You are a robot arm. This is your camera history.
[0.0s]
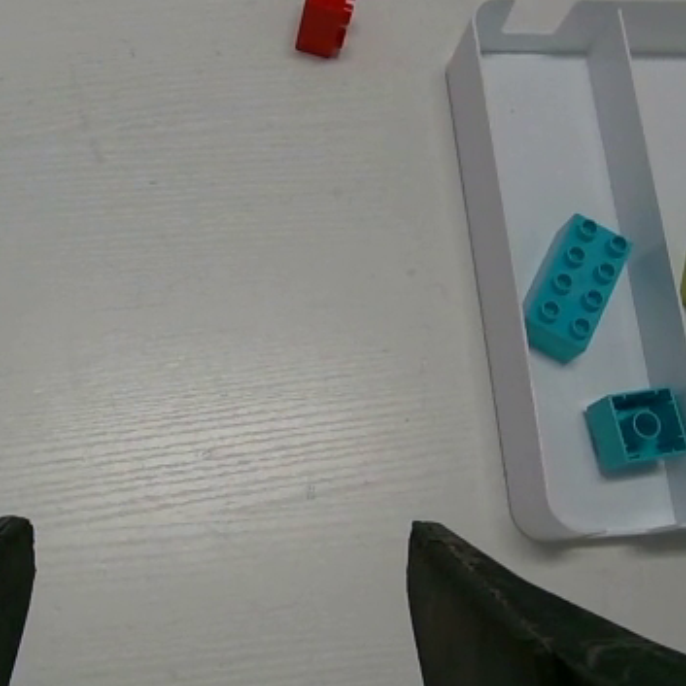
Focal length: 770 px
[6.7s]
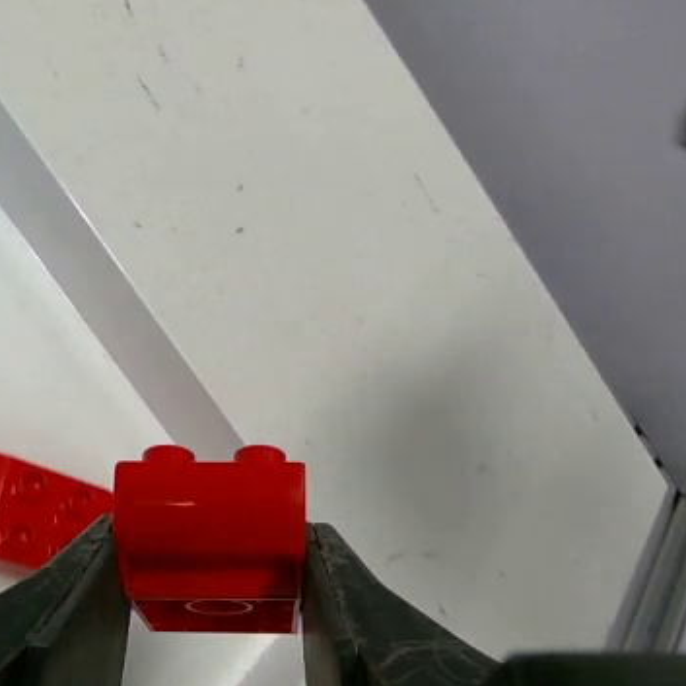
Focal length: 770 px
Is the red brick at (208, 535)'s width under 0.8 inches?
No
